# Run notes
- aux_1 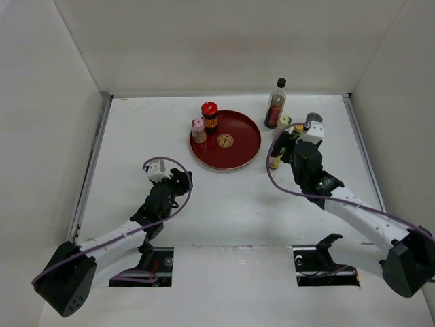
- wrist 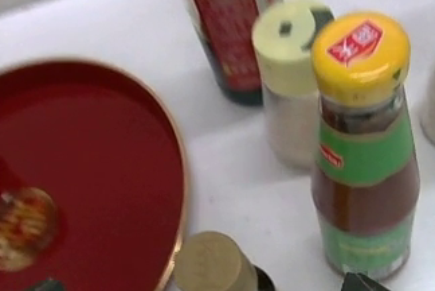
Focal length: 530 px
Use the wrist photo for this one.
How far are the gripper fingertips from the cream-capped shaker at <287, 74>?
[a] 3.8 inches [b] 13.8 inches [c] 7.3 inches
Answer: c
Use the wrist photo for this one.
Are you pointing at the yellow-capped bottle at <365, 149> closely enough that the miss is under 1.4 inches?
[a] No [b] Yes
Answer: a
